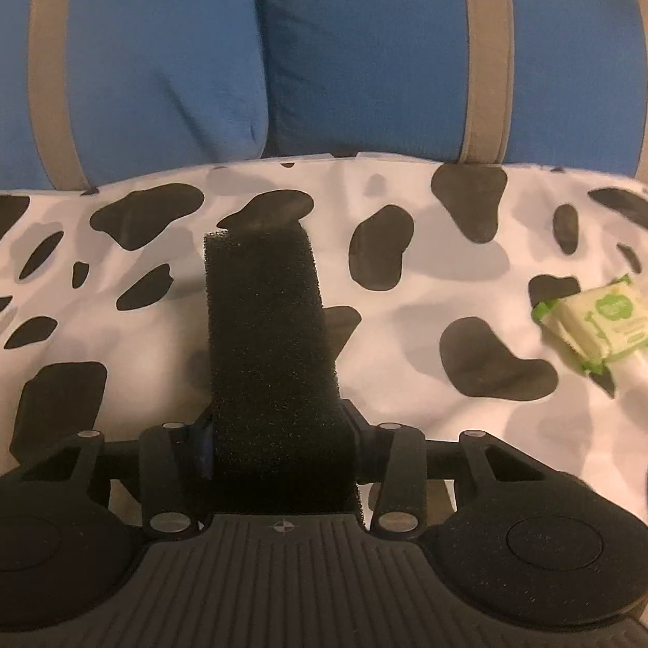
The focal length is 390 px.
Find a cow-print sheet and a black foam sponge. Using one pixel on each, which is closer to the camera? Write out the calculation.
Cow-print sheet: at (28, 321), depth: about 24.4 cm
Black foam sponge: at (284, 440), depth: about 11.1 cm
Depths: 11.1 < 24.4
Closer: black foam sponge
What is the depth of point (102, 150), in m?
0.30
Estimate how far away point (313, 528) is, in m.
0.06
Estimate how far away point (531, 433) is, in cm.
16.3
